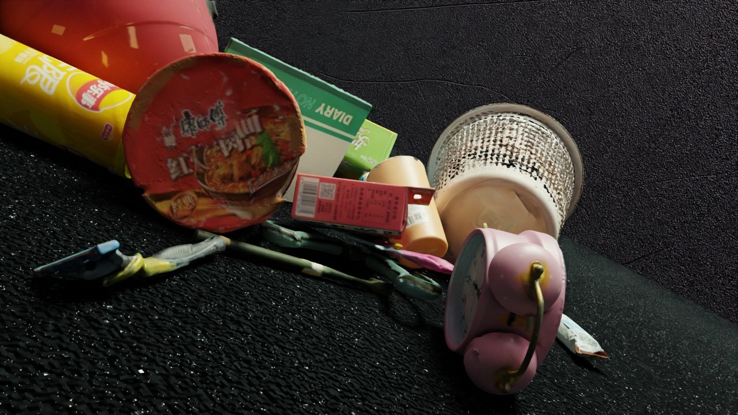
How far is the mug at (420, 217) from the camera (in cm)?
62.7
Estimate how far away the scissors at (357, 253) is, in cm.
48.5
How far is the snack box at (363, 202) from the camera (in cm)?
52.4
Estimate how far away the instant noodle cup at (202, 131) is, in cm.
45.2
